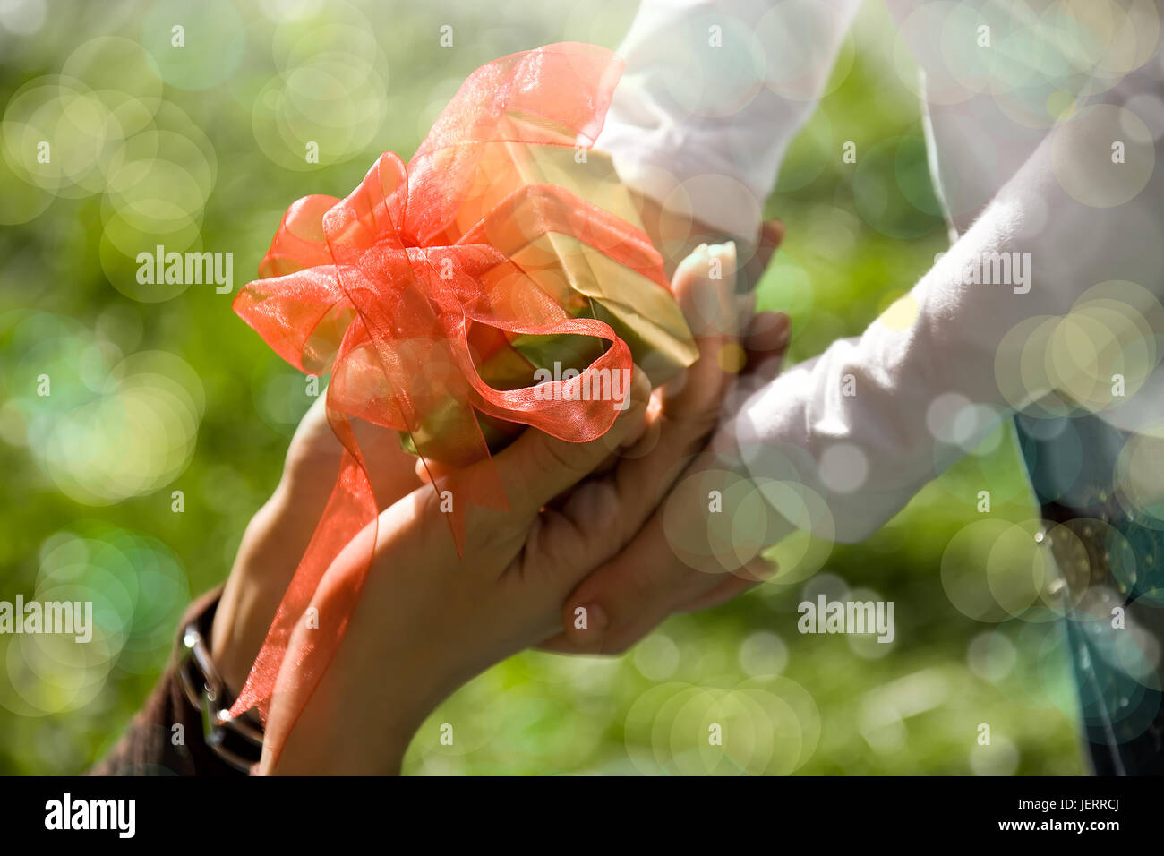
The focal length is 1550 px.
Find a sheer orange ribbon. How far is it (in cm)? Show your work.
Position in the image: (429, 311)
Edges: (236, 713), (562, 43)
Size in pixels = √((562 − 236)² + (713 − 43)²) = 745 px
Actual size ≈ 21.2 cm
Depth = focal length × actual size / size in pixels = 1550 × 21.2 / 745 = 44.1 cm
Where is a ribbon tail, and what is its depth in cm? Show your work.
Position in the image: (303, 593)
Edges: (268, 754), (348, 422)
Size in pixels = √((348 − 268)² + (754 − 422)²) = 342 px
Actual size ≈ 10.1 cm
Depth = focal length × actual size / size in pixels = 1550 × 10.1 / 342 = 45.8 cm
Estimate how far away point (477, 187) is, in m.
0.454
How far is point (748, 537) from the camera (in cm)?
51.4
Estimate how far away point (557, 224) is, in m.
0.448
